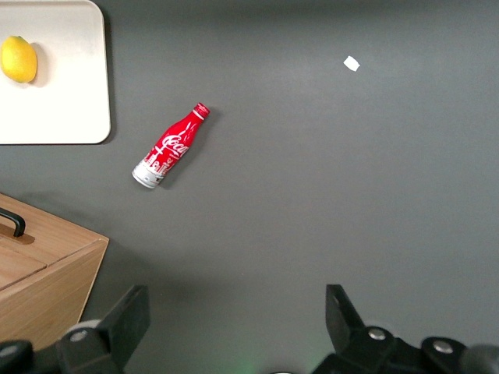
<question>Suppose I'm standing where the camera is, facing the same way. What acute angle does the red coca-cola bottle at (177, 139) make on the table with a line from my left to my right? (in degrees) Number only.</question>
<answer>48</answer>
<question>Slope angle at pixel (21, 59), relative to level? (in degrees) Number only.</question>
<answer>63</answer>
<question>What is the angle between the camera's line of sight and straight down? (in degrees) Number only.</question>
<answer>6</answer>
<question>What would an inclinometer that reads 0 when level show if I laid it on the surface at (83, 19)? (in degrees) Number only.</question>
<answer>1</answer>
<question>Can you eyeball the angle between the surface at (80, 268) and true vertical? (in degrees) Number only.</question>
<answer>1</answer>
